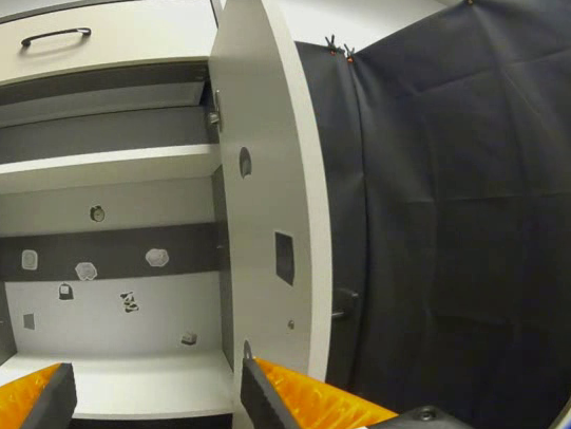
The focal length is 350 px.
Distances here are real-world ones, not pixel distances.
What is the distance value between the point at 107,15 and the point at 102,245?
0.263 m

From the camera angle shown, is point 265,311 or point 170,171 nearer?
point 265,311

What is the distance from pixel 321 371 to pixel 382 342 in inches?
21.50

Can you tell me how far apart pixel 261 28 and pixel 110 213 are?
0.959 feet

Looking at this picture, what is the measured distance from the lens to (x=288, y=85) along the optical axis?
0.329ft

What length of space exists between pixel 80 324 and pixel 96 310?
0.029 m

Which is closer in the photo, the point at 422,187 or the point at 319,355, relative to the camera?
the point at 319,355

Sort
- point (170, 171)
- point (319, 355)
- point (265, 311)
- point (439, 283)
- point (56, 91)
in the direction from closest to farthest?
point (319, 355) < point (265, 311) < point (56, 91) < point (170, 171) < point (439, 283)

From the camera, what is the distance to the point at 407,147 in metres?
0.571

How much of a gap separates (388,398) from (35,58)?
0.735m

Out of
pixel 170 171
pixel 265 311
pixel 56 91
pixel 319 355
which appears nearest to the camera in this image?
pixel 319 355

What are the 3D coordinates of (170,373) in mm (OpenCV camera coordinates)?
(-100, 181, 289)

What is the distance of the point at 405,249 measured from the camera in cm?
56.8

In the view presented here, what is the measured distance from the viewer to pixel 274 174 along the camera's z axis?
12.5 centimetres

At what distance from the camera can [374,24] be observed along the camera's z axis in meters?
0.786

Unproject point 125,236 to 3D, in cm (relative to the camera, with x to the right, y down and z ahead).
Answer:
(-16.9, 2.7, 33.0)

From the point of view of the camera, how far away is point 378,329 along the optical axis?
0.589 m

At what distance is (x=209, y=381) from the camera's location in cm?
27.8

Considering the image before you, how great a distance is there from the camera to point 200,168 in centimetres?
28.8

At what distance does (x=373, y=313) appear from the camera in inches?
23.72

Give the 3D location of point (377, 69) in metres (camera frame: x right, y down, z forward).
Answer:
(0.214, -0.318, 0.619)

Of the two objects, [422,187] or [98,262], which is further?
[422,187]

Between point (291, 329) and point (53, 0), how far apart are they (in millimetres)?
825
